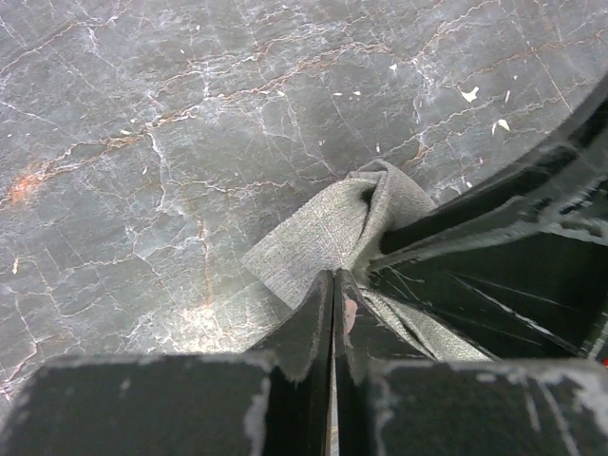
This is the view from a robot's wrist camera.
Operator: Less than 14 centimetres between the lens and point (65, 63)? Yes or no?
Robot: no
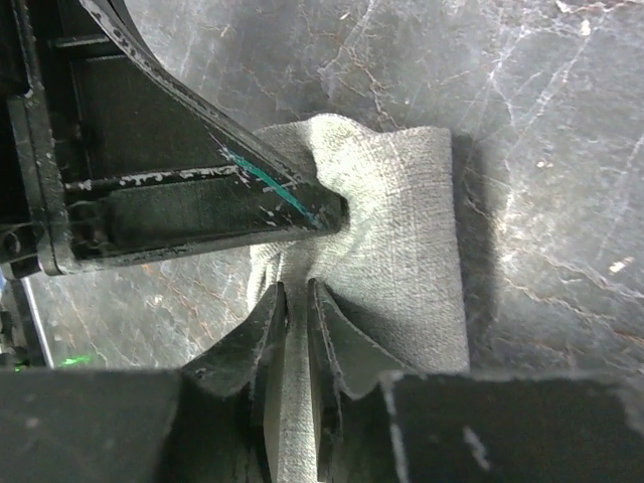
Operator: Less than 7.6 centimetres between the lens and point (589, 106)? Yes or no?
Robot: no
